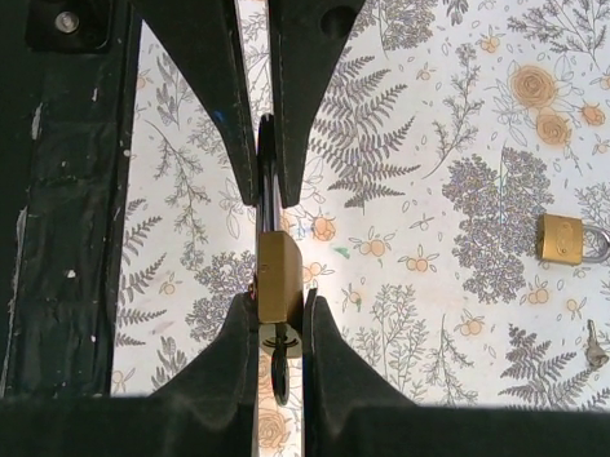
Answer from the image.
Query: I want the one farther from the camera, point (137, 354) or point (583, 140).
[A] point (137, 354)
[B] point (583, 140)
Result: B
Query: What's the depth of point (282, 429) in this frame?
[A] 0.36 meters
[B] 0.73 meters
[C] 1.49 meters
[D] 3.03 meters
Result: A
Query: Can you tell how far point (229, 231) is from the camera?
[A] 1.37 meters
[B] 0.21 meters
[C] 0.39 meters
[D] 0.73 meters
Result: C
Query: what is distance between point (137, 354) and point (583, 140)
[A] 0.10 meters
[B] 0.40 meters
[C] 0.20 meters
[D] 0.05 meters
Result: B
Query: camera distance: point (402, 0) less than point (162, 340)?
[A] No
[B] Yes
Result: A
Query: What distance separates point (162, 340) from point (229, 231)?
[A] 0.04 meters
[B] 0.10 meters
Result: B
